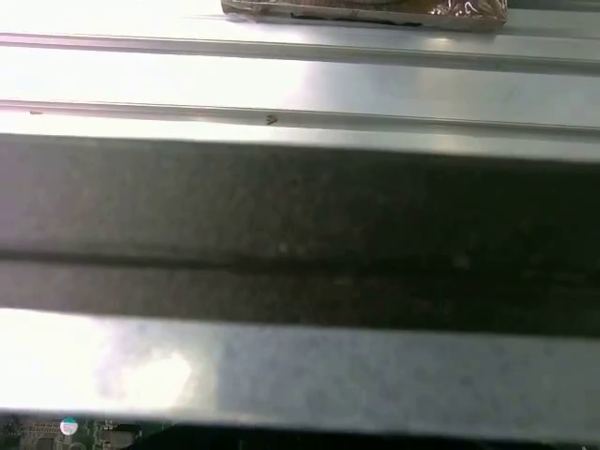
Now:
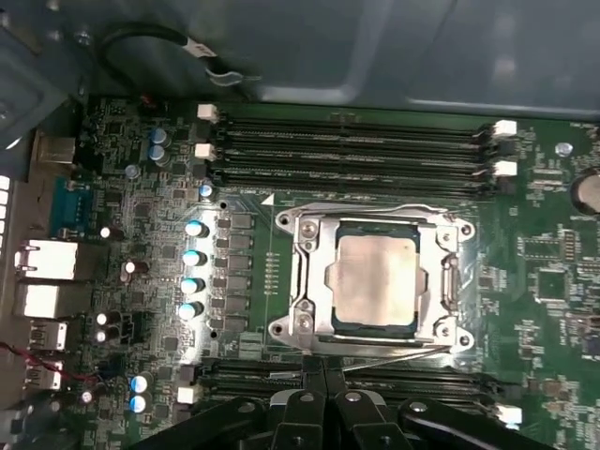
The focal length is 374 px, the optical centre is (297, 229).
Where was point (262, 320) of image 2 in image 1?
out of view
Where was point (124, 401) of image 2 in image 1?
out of view
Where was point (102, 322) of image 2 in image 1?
out of view
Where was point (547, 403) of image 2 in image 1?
out of view
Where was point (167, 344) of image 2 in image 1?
out of view
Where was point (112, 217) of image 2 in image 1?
out of view
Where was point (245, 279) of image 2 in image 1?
out of view
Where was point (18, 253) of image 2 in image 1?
out of view
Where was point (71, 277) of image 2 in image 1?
out of view
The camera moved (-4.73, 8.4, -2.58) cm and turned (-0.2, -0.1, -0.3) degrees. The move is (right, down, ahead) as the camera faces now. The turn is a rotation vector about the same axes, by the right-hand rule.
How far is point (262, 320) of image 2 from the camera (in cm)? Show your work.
In image 1: out of view, so can't triangulate
Depth by eye ~ 18.7 cm
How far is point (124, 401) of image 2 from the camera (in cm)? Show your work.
In image 1: out of view, so can't triangulate
Depth by eye ~ 18.4 cm
